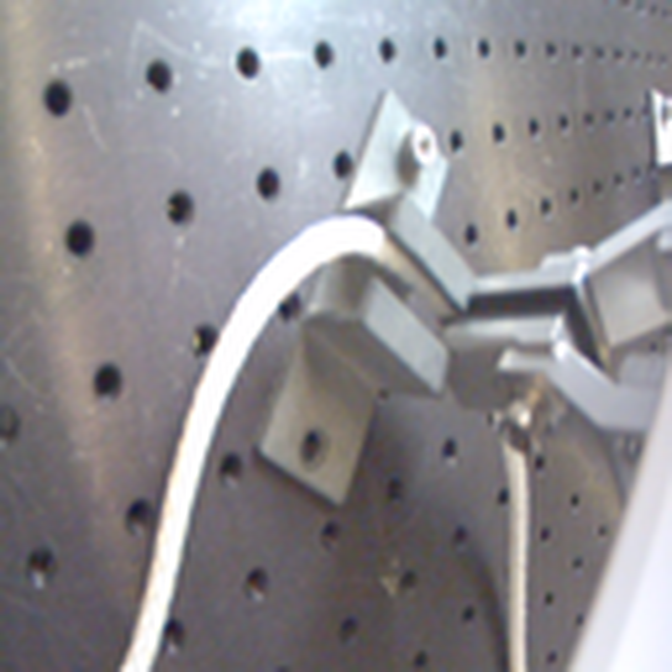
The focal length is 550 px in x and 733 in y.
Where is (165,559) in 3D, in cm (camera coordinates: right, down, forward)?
(-3.9, 3.7, 11.5)

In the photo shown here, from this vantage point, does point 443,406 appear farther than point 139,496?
Yes

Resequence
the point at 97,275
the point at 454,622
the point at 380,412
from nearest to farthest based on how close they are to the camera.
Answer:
the point at 97,275
the point at 380,412
the point at 454,622

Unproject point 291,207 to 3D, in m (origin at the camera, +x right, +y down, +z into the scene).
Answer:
(-0.013, -0.026, 0.141)

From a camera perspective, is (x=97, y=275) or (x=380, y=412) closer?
(x=97, y=275)

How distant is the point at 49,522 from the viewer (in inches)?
4.15

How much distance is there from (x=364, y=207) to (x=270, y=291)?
0.032 m

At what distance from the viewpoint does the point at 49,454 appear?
0.347ft

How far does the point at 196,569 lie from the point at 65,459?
1.49 inches

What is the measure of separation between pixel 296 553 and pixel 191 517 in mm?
31

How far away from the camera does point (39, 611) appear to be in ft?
0.339

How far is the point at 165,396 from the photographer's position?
12.2 centimetres

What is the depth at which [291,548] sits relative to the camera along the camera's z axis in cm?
14.2

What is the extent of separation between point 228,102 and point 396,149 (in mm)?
52

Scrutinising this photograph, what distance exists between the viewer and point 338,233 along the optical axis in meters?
0.124

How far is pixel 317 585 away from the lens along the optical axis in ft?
0.482

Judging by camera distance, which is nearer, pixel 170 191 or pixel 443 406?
pixel 170 191

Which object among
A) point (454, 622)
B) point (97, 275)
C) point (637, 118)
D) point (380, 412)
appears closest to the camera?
point (97, 275)

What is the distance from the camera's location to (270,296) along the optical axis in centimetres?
12.1

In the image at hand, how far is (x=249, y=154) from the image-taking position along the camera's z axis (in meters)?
0.134

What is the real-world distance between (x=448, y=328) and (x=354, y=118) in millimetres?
54

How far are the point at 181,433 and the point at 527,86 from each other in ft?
0.548

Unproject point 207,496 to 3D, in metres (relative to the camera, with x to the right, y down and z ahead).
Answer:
(-0.032, 0.028, 0.128)
